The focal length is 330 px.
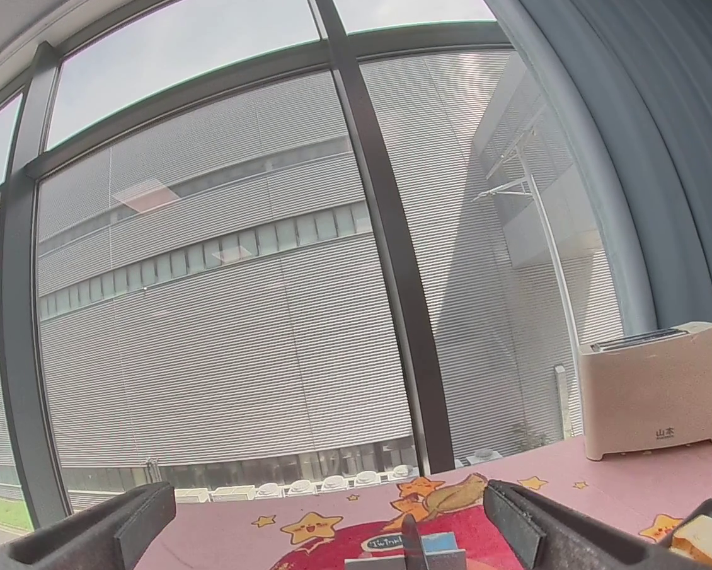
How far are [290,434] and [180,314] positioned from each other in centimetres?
50.5

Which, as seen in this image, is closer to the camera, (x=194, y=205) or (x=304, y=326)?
(x=304, y=326)

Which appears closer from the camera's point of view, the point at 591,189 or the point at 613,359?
the point at 613,359

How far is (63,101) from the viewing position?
1186 millimetres

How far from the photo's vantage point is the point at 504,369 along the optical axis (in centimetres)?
84.9

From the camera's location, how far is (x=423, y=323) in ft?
2.629

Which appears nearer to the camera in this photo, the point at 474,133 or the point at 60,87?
the point at 474,133

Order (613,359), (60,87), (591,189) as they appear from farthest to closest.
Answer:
(60,87) > (591,189) > (613,359)

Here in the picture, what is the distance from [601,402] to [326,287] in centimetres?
71.2

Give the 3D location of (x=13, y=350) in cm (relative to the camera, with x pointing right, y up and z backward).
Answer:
(-132.6, -21.1, -85.6)

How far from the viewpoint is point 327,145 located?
1.018 meters

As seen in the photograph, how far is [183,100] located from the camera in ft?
3.461

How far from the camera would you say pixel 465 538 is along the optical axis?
0.292 meters

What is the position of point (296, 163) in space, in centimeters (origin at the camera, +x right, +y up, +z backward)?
(-18.0, 38.6, -101.1)

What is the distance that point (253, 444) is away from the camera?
0.866 m

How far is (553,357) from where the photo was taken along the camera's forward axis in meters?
0.850

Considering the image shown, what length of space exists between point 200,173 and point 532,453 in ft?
3.896

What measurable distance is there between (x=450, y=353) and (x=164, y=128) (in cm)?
125.8

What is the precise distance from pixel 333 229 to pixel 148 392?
0.793m

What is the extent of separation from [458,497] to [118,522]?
18.21 inches

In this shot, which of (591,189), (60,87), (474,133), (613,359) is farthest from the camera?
(60,87)

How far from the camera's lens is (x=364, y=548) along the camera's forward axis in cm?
30.6

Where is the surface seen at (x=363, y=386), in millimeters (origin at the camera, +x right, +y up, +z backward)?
(25, -280, -887)
